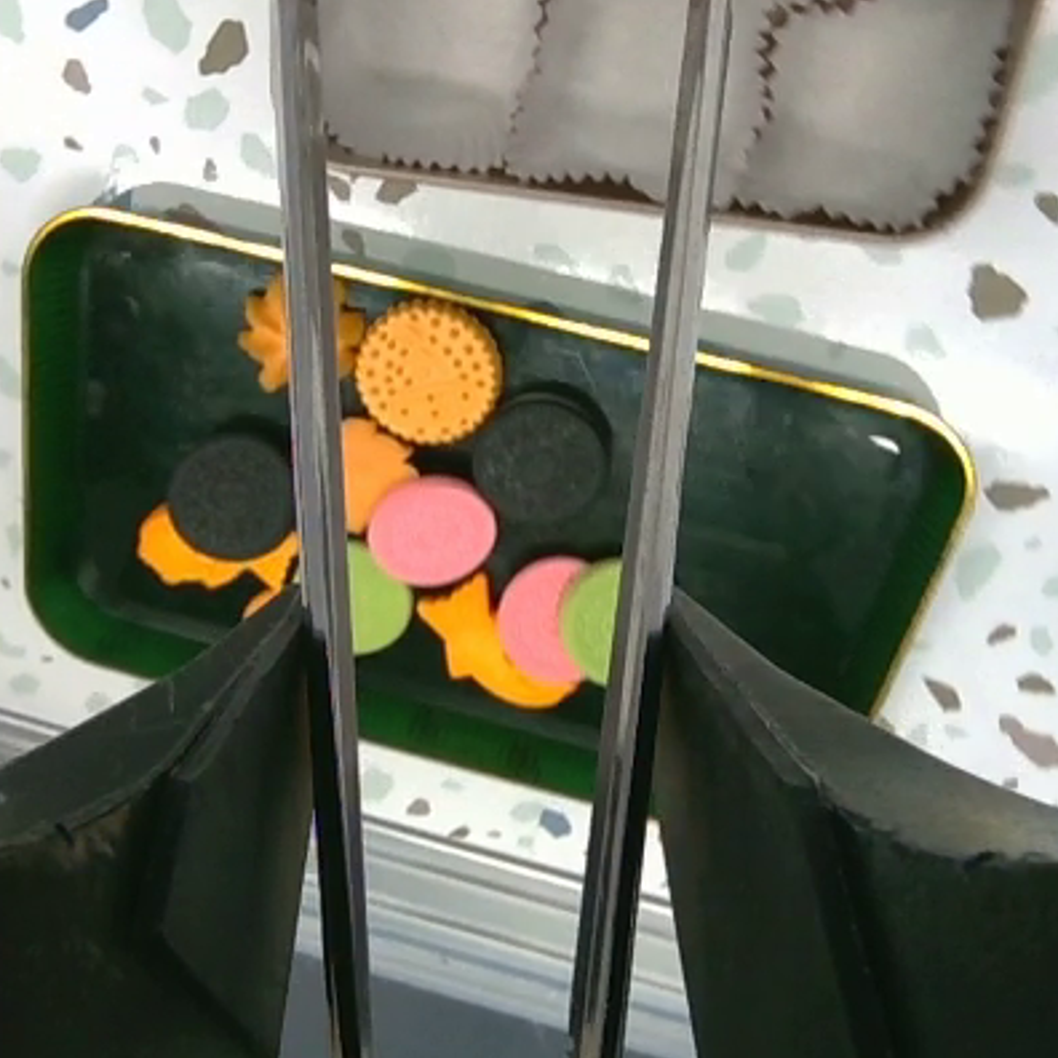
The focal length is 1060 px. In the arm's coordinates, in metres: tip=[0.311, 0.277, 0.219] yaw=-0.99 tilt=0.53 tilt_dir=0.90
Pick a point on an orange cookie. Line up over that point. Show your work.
Orange cookie: at (428, 367)
Spot straight below the gripper: (606, 303)
Error right in the image ≈ -0.056 m
Error up in the image ≈ -0.020 m
Image right, in the arm's axes = (cos(yaw), sin(yaw)) = (cos(-0.99), sin(-0.99)) = (0.549, -0.836)
Image up, in the arm's axes = (-sin(yaw), cos(yaw)) = (0.836, 0.549)
Move = error right × image right + error up × image up = -0.056 × (0.549, -0.836) + (-0.020) × (0.836, 0.549) = (-0.047, 0.036) m
Goal = tip + move = (0.311, 0.277) + (-0.047, 0.036) = (0.264, 0.313) m
Length of the move = √((-0.047)² + 0.036²) = 0.059 m
Lined up before moving (within 0.02 m)? 0.059 ≥ 0.02, so no
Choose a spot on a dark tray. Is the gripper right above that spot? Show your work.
Dark tray: at (826, 500)
Spot straight below the gripper: (606, 303)
Error right in the image ≈ 0.076 m
Error up in the image ≈ -0.064 m
Image right, in the arm's axes = (cos(yaw), sin(yaw)) = (cos(-0.99), sin(-0.99)) = (0.549, -0.836)
Image up, in the arm's axes = (-sin(yaw), cos(yaw)) = (0.836, 0.549)
Move = error right × image right + error up × image up = 0.076 × (0.549, -0.836) + (-0.064) × (0.836, 0.549) = (-0.012, -0.099) m
Goal = tip + move = (0.311, 0.277) + (-0.012, -0.099) = (0.299, 0.178) m
Length of the move = √((-0.012)² + (-0.099)²) = 0.100 m
Lined up (within 0.02 m)? 0.100 ≥ 0.02, so no
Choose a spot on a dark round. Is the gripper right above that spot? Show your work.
Dark round: at (233, 487)
Spot straight below the gripper: (606, 303)
Error right in the image ≈ -0.124 m
Error up in the image ≈ -0.063 m
Image right, in the arm's axes = (cos(yaw), sin(yaw)) = (cos(-0.99), sin(-0.99)) = (0.549, -0.836)
Image up, in the arm's axes = (-sin(yaw), cos(yaw)) = (0.836, 0.549)
Move = error right × image right + error up × image up = -0.124 × (0.549, -0.836) + (-0.063) × (0.836, 0.549) = (-0.121, 0.069) m
Goal = tip + move = (0.311, 0.277) + (-0.121, 0.069) = (0.190, 0.346) m
Length of the move = √((-0.121)² + 0.069²) = 0.139 m
Lined up (within 0.02 m)? 0.139 ≥ 0.02, so no
